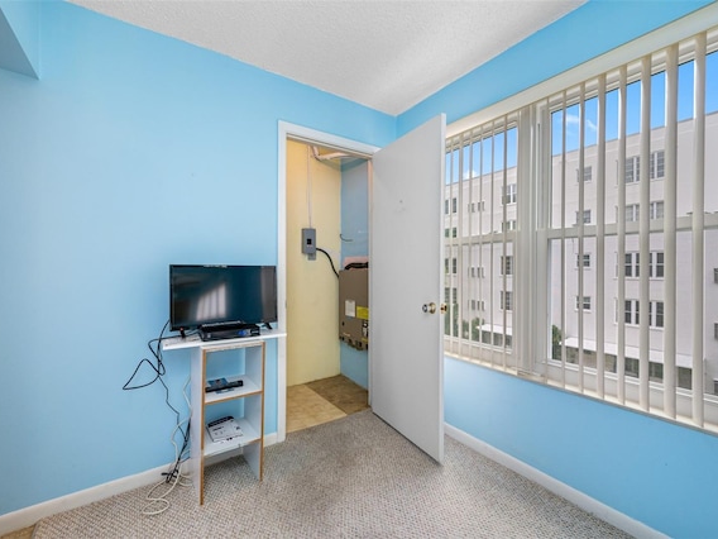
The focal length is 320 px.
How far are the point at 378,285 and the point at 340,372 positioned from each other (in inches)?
59.1

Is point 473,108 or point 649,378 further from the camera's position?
point 473,108

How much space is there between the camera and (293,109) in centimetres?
225

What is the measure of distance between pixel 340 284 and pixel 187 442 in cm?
196

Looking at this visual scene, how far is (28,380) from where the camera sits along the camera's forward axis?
4.90 feet

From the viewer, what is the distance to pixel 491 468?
192 cm

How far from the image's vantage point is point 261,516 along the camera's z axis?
1.53 m

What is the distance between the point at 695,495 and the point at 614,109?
1709 mm

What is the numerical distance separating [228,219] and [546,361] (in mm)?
2085

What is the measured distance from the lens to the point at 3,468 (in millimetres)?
1450

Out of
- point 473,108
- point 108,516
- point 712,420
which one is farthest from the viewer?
point 473,108

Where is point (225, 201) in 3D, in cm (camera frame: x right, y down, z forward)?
(-85, -43, 200)

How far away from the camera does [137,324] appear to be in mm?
1723

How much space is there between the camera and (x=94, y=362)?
63.9 inches

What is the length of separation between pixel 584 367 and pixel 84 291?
2.60 m

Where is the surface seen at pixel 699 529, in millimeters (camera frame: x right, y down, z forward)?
(1375, 1049, 1294)

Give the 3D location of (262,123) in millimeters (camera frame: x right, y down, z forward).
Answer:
(-655, -986, 2122)

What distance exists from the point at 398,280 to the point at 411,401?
2.75 ft

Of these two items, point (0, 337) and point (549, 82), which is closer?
point (0, 337)

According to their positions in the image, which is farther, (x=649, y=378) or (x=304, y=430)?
(x=304, y=430)

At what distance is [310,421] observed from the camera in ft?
8.15

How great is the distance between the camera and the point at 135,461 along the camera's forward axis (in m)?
1.72

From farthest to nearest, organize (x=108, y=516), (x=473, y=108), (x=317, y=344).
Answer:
(x=317, y=344)
(x=473, y=108)
(x=108, y=516)
